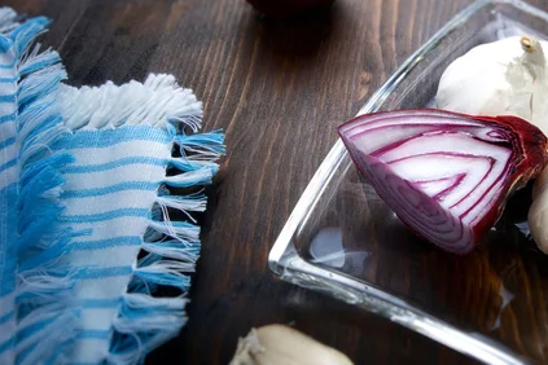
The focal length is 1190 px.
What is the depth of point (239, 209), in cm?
48.5
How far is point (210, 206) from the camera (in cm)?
48.6
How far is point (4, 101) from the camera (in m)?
0.50
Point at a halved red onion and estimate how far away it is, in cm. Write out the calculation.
Position in the image: (445, 167)
Endpoints: (349, 152), (533, 177)
Span in the image = sqrt((533 - 349)**2 + (177 - 152)**2) = 186 px
Physical span ~ 6.9 cm
Depth = focal length * physical span / span in the image = 1190 * 6.9 / 186 = 44.1 cm
